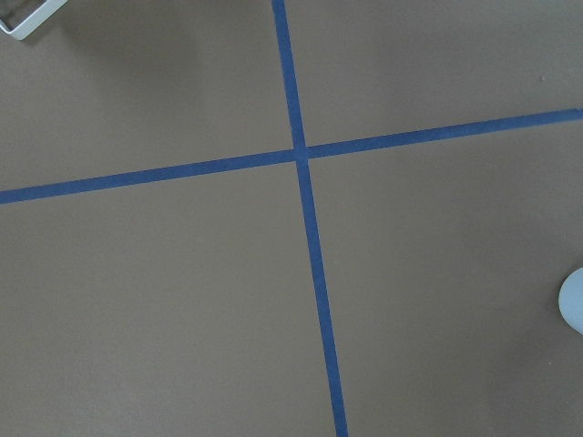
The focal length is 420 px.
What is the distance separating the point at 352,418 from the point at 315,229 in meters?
0.166

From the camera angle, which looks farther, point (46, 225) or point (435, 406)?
point (435, 406)

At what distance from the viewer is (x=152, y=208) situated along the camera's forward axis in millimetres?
344

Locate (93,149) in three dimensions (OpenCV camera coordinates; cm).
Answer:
(-15.9, -5.7, 34.0)

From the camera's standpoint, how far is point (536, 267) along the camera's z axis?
1.181ft

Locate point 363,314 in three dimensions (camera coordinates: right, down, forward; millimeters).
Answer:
(61, 79, 357)

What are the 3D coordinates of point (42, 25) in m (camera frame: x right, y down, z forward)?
(-0.197, -0.155, 0.332)

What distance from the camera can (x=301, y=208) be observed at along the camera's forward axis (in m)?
0.349

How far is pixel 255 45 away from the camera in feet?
1.111

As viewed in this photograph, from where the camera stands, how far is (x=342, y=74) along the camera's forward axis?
343 millimetres

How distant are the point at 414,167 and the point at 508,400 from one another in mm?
219

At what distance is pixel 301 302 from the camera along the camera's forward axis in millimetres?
354

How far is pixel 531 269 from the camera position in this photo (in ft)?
1.181

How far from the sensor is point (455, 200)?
0.353 metres

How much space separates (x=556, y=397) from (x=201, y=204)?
13.74 inches

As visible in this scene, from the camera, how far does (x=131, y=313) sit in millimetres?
349

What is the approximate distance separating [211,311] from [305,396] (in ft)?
0.353

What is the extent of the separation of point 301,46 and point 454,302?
247mm

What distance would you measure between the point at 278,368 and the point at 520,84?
1.019ft
